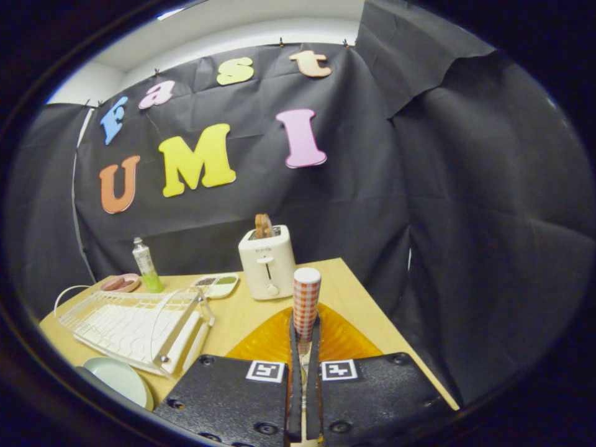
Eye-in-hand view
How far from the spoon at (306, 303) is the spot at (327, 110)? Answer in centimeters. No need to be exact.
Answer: 92 centimeters
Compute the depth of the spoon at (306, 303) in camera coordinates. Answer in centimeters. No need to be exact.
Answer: 10 centimeters
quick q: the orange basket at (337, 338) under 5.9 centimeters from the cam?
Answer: no
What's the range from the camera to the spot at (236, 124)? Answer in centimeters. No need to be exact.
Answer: 74 centimeters
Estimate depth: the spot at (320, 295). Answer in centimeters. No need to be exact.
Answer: 45 centimeters
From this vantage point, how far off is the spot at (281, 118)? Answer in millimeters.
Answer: 752 millimeters
